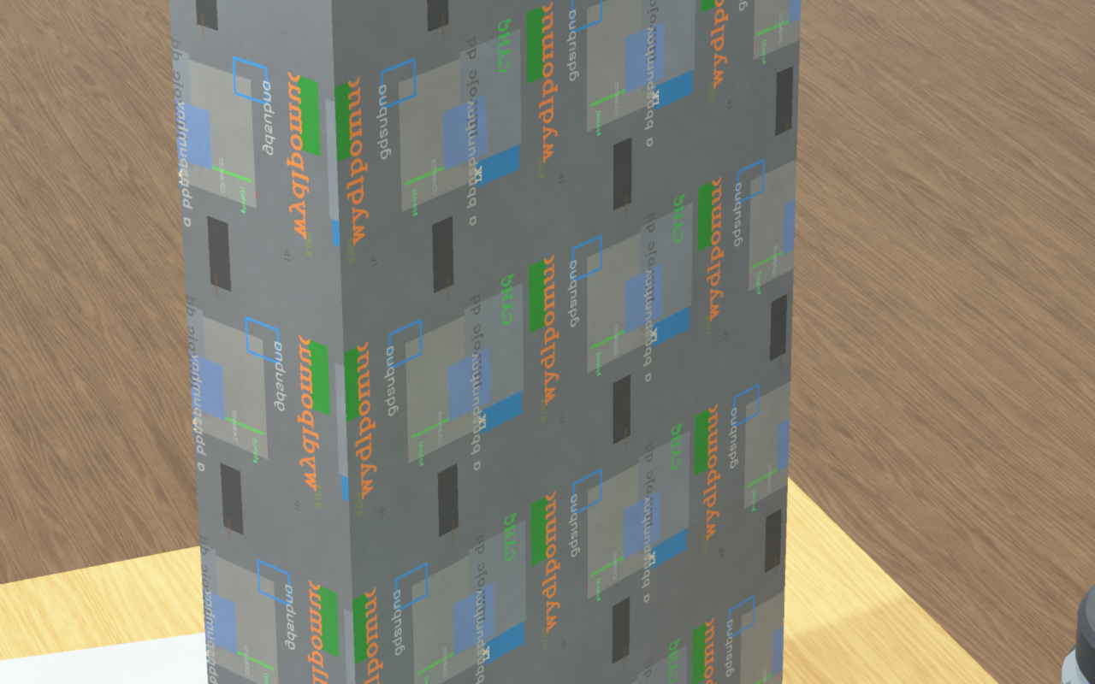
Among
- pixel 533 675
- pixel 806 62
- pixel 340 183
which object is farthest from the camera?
pixel 806 62

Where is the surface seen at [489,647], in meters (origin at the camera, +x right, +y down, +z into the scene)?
(-0.016, 0.084, 0.934)

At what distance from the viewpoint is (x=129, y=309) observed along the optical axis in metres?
3.581

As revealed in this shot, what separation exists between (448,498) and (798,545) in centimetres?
31.0

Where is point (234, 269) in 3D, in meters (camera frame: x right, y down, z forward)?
(-0.080, -0.018, 0.870)

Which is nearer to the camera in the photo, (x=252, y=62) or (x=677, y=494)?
(x=252, y=62)

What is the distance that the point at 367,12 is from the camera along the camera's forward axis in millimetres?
823

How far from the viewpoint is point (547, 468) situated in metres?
0.931

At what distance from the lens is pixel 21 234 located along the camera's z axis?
12.342 ft

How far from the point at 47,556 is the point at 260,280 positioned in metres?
2.276

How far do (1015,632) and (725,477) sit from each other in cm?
200.9

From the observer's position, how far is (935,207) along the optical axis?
12.518ft

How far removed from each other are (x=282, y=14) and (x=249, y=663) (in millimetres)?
192

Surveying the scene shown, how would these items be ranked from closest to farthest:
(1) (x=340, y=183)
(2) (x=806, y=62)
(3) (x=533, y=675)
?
(1) (x=340, y=183) < (3) (x=533, y=675) < (2) (x=806, y=62)

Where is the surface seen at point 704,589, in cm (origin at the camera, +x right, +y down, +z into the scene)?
(4.6, 7.3, 100.7)

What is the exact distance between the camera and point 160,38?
4.325 meters

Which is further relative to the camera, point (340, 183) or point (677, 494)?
point (677, 494)

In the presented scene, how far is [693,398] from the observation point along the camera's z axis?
974mm

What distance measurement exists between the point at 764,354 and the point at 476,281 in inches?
5.49

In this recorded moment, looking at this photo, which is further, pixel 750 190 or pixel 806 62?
pixel 806 62

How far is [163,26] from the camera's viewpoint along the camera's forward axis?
4365 mm

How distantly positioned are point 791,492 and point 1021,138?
2829mm

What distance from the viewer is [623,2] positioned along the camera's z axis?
35.36 inches
